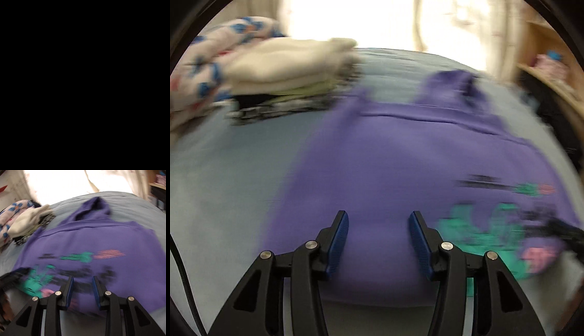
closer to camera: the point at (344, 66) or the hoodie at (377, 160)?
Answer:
hoodie at (377, 160)
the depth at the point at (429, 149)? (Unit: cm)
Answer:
17.1
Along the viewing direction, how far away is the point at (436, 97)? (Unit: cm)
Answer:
28.3
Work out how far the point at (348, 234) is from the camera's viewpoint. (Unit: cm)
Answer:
10.8
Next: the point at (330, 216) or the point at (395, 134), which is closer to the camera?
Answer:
point at (330, 216)
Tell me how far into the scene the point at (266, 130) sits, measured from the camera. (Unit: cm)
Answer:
21.4
